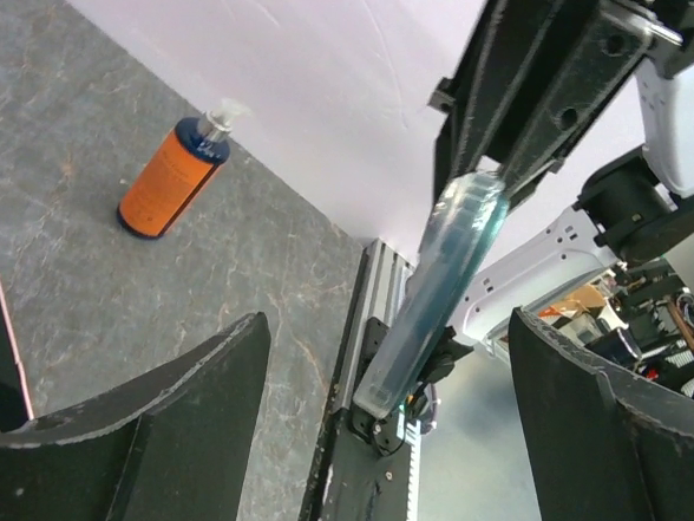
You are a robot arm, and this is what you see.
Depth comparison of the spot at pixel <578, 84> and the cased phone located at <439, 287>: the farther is the spot at pixel <578, 84>.
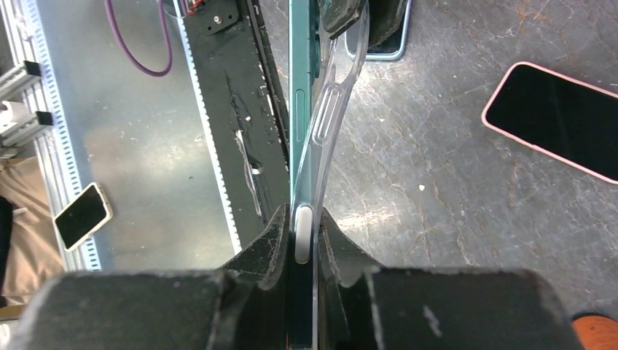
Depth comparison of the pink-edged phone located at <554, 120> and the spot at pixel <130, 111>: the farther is the spot at pixel <130, 111>.
